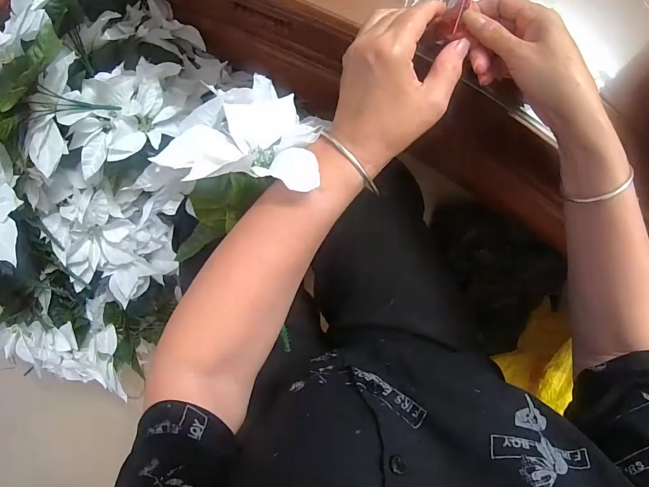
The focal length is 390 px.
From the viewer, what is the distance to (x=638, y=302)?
22.0cm

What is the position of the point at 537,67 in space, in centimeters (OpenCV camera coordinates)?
(13.3, -11.9, 20.7)

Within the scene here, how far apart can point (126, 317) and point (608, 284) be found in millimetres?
741

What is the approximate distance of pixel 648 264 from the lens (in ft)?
0.71

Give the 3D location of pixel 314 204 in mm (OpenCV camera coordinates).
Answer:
(-7, -27, 264)

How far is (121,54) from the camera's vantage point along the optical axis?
0.46 metres

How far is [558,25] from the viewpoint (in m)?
0.21

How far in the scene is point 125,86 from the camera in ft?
1.42

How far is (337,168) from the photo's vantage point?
261mm

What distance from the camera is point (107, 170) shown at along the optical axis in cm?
50.6

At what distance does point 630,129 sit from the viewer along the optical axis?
281 mm

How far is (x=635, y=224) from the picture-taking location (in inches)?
8.41

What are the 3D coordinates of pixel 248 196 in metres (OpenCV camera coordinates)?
(-0.058, -0.036, 0.289)

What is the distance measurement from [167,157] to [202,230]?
0.338ft
